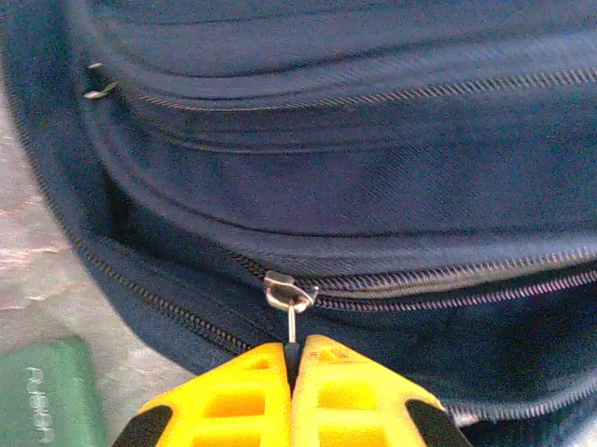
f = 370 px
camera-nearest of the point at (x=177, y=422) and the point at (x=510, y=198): point at (x=177, y=422)
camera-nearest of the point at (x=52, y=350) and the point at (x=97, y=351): point at (x=52, y=350)
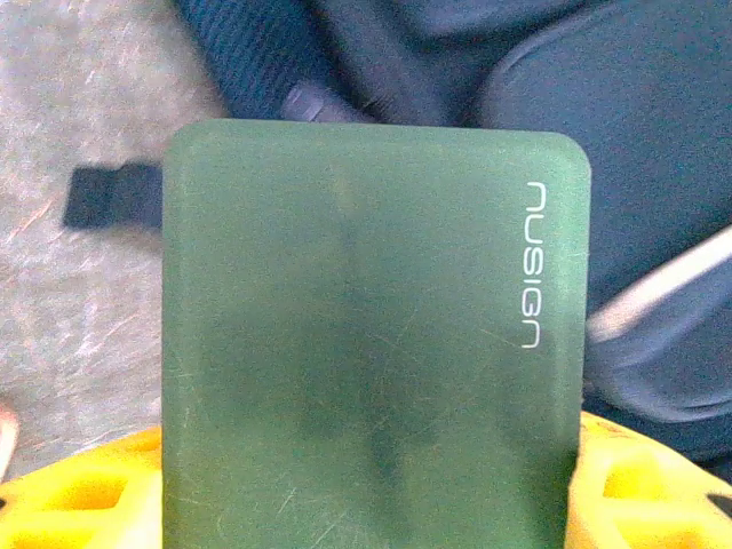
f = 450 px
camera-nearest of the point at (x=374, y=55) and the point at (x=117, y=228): point at (x=374, y=55)
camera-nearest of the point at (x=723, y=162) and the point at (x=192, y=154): point at (x=192, y=154)
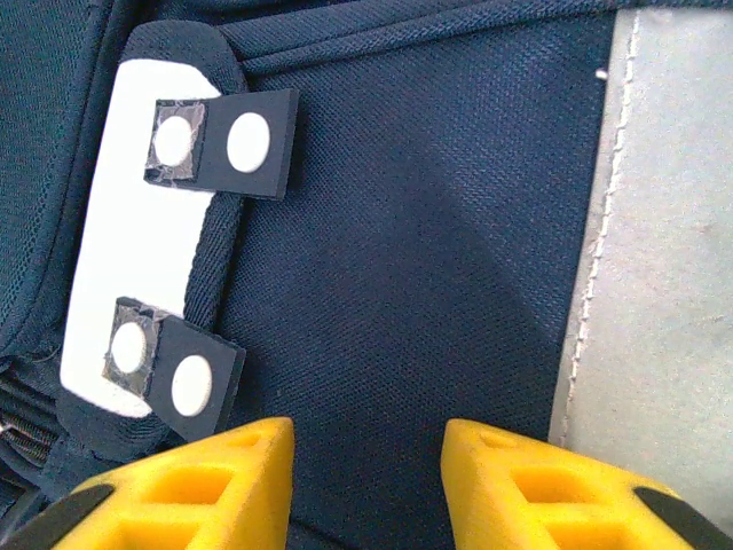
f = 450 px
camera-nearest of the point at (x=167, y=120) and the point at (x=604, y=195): point at (x=604, y=195)
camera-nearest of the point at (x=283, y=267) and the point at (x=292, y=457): point at (x=292, y=457)
